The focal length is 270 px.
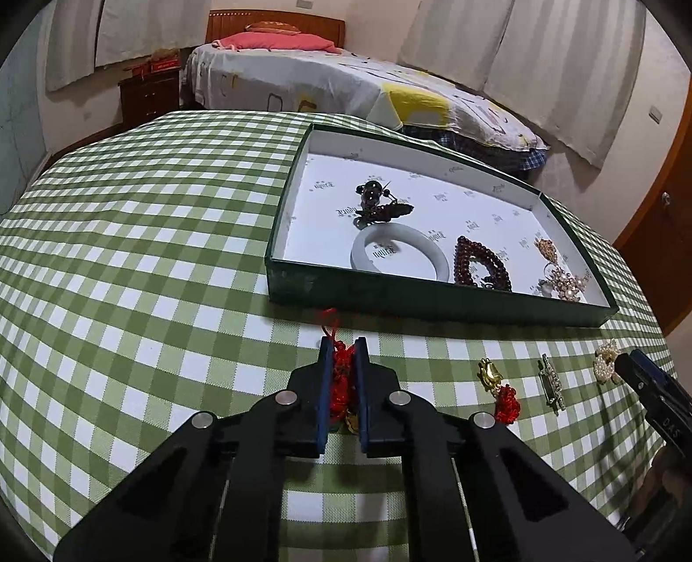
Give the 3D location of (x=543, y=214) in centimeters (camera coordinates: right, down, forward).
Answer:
(27.9, -9.3, 30.0)

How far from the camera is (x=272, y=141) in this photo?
0.943 feet

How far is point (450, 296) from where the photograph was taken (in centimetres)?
13.9

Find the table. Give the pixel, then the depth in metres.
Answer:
(125, 259), 0.140 metres

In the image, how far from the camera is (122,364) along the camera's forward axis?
100mm

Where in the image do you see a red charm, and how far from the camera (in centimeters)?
(342, 382), 10.8 centimeters

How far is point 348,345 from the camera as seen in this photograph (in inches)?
5.51

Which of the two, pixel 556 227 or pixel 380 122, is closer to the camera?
pixel 556 227

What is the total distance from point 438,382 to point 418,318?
4.2 centimetres

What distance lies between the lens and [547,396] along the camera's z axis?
0.448 feet

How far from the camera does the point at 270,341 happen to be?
0.132m

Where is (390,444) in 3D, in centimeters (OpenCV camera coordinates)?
(1.2, 4.4, 6.3)

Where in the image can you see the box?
(432, 299)

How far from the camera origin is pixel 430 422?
0.065m

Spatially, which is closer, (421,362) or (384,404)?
(384,404)

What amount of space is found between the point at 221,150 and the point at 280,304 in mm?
217

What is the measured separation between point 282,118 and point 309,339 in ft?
1.114

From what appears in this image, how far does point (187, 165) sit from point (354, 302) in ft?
0.748

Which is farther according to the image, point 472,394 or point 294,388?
point 472,394

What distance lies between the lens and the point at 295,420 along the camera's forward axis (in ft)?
0.228
